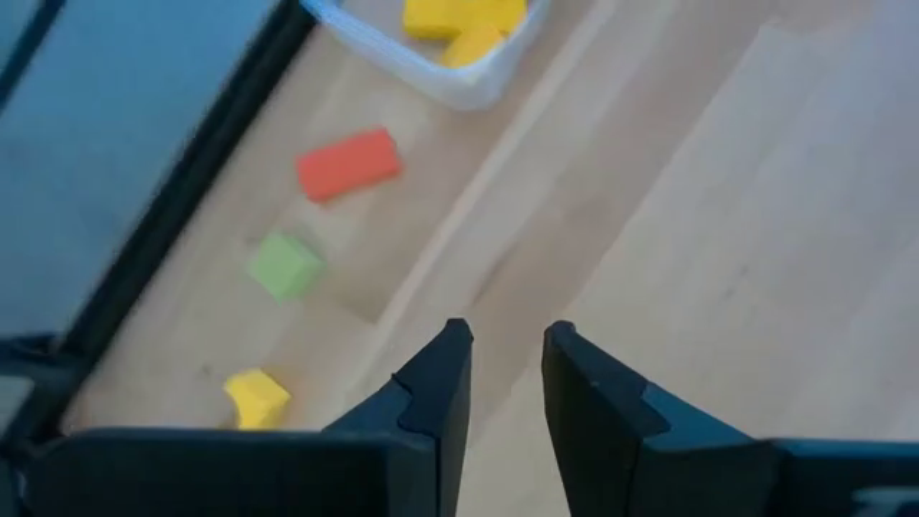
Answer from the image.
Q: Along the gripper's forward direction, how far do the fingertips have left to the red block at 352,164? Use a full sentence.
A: The forward distance from the fingertips along the approach axis to the red block at 352,164 is 202 millimeters.
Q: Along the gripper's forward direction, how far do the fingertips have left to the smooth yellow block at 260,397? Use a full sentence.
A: The forward distance from the fingertips along the approach axis to the smooth yellow block at 260,397 is 146 millimeters.
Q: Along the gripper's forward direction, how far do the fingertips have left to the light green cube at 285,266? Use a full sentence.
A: The forward distance from the fingertips along the approach axis to the light green cube at 285,266 is 182 millimeters.
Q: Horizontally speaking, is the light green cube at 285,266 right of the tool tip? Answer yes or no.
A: No.
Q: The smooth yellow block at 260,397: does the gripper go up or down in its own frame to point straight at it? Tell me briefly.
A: It's down in the gripper's frame.
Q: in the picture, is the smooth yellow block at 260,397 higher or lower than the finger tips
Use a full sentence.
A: In the picture, the smooth yellow block at 260,397 appears lower than the finger tips.
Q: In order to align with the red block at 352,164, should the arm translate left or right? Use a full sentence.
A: The side of the gripper that the red block at 352,164 is on is the left.
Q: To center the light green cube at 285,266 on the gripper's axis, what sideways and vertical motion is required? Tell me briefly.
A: Shift 125 millimeters to the left and 48 millimeters down.
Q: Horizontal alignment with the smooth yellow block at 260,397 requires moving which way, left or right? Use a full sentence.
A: In the photo, the smooth yellow block at 260,397 is found to the left of the gripper.
